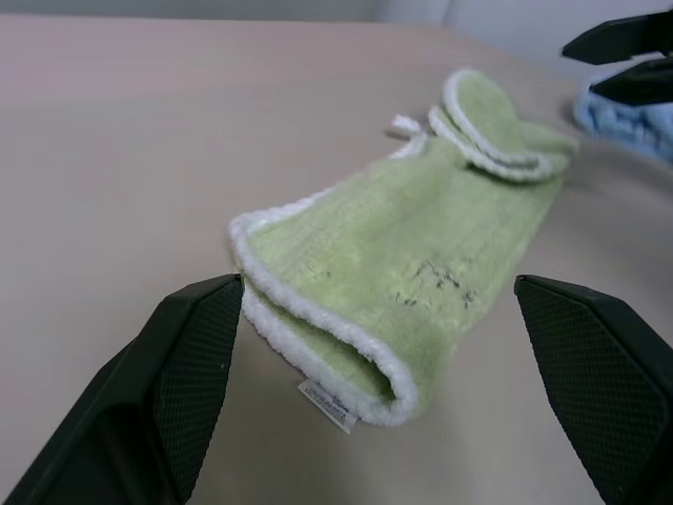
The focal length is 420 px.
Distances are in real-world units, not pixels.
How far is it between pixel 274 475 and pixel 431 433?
0.057m

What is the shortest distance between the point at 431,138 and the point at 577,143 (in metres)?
0.172

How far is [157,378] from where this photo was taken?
61 mm

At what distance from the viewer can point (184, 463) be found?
0.223 ft

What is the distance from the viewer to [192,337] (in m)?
0.072

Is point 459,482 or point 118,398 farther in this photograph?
point 459,482

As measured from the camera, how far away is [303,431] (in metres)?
0.138

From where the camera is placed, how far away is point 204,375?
0.254ft

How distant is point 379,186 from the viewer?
0.237m

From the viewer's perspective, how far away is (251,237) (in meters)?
0.196

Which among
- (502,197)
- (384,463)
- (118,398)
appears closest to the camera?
(118,398)

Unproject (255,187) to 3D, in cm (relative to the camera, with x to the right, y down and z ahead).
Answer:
(-4.6, -3.7, 23.4)

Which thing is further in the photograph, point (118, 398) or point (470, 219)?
point (470, 219)

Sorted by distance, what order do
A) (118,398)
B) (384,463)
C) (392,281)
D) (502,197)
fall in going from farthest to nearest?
(502,197)
(392,281)
(384,463)
(118,398)

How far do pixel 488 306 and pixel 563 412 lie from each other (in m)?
0.121

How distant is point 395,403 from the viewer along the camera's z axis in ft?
0.477

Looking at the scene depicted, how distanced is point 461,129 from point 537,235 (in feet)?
0.344

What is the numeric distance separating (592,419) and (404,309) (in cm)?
11.0

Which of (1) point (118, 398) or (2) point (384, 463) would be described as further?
(2) point (384, 463)

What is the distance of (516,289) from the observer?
0.106 meters

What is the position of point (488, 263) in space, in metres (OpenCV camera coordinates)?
(0.082, 0.005, 0.224)

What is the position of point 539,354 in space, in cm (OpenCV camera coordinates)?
(4.6, 2.3, 9.3)
